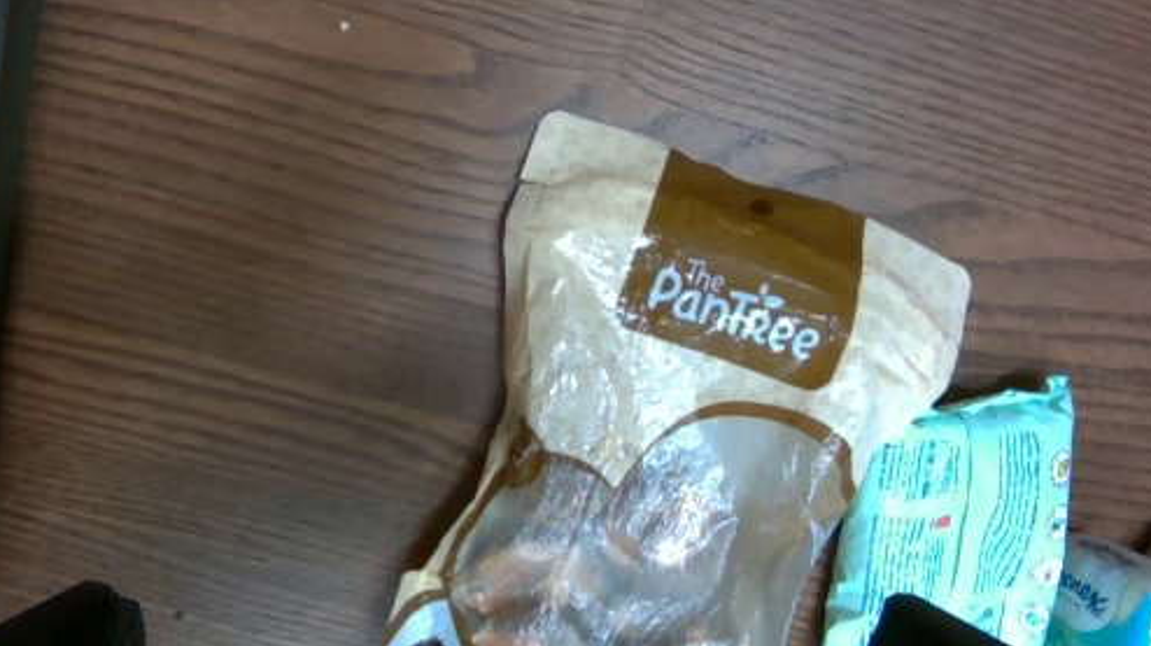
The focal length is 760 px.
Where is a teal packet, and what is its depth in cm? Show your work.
Position in the image: (956, 514)
Opposite edges: (841, 537), (1062, 554)
Size in the image = sqrt((1062 - 841)^2 + (554 - 537)^2) = 222 px
Physical size: about 7.6 cm
Distance = focal length * physical size / size in the image = 760 * 7.6 / 222 = 26.0 cm
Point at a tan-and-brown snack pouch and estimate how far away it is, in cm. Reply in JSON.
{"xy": [735, 323], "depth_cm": 23.2}
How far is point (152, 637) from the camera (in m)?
0.275
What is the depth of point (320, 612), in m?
0.276
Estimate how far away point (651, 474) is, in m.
0.239
